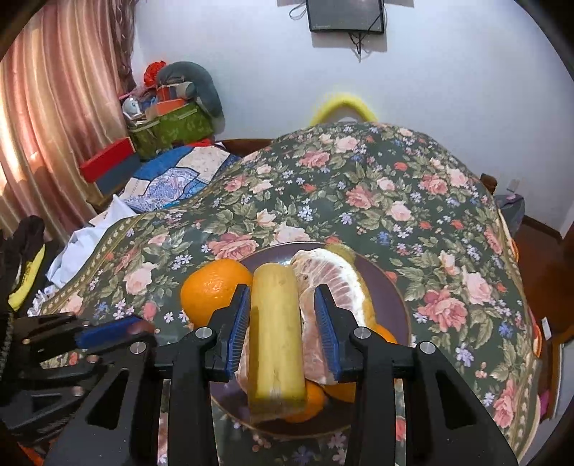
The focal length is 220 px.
Which is nearer to us in this shot, the spot at (184, 227) or the spot at (262, 107)? Answer: Should be the spot at (184, 227).
Need depth of the spot at (294, 211) from the camera. Give it in mm. Answer: The depth is 335 millimeters.
The spot at (417, 281) is how far from the camera in mm? Answer: Maybe 206 millimeters.
